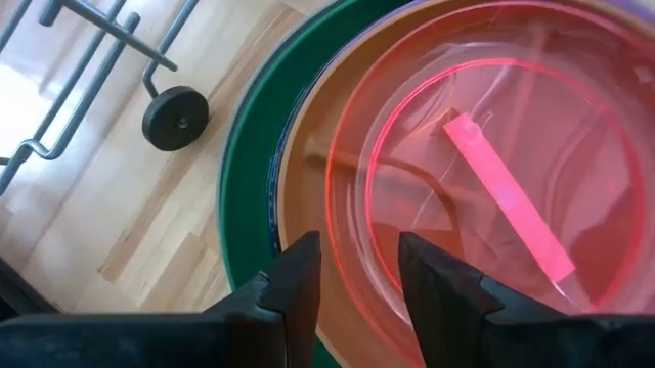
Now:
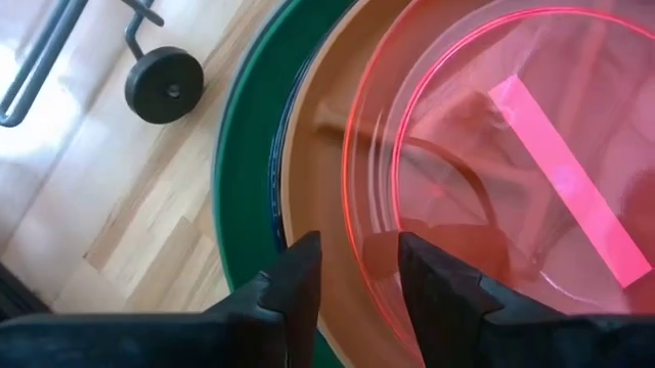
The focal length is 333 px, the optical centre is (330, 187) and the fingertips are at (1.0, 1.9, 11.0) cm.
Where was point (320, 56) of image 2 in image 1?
[309, 100]
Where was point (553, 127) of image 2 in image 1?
[496, 154]
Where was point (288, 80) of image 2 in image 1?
[282, 114]
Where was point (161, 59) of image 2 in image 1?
[173, 98]
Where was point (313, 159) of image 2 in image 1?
[303, 183]
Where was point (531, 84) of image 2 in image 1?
[479, 120]
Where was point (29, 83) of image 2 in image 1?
[69, 123]
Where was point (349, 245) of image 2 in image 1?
[332, 254]
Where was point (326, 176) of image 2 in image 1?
[315, 197]
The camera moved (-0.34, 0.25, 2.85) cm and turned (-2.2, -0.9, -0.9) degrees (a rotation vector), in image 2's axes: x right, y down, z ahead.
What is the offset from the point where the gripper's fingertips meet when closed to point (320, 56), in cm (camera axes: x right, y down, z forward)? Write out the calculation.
In image 1: (309, 100)
Lens distortion: small
With the camera's turn undone = (309, 100) rotated by (2.2, 0.9, 0.9) degrees = (316, 86)
Parallax in y = 86 - 56 = 30 px
Pixels from centre = 86 - 187 = -101 px
Depth = (focal length * move down - pixels from centre * move ahead) / parallax = (333 * 0.25 - (-101) * 2.85) / 30 = (83.25 - (-287.85)) / 30 = 371.1 / 30 = 12.4 cm
Right of the camera = (x - centre x) * depth / focal length = (320 - 330) * 12.4 / 333 = -0.4 cm
Down from the camera = (y - centre y) * depth / focal length = (56 - 187) * 12.4 / 333 = -4.9 cm
From the fingertips = (right, down, depth) - fingertips = (-0.4, -4.9, 12.4) - (1.0, 1.9, 11.0) = (-1.4, -6.8, 1.4) cm
Between the fingers? no
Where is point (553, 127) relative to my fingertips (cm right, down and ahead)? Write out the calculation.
In image 1: (496, 154)
Lens distortion: small
With the camera's turn undone = (496, 154) rotated by (2.2, 0.9, 0.9) degrees = (504, 143)
Parallax in x = 504 - 553 = -49 px
Pixels from centre = 504 - 330 = 174 px
Depth = (focal length * move right - pixels from centre * move ahead) / parallax = (333 * (-0.34) - 174 * 2.85) / (-49) = (-113.22 - 495.9) / (-49) = -609.12 / (-49) = 12.4 cm
Right of the camera = (x - centre x) * depth / focal length = (553 - 330) * 12.4 / 333 = 8.3 cm
Down from the camera = (y - centre y) * depth / focal length = (127 - 187) * 12.4 / 333 = -2.2 cm
From the fingertips = (right, down, depth) - fingertips = (8.3, -2.2, 12.4) - (1.0, 1.9, 11.0) = (7.3, -4.1, 1.4) cm
Between the fingers? no
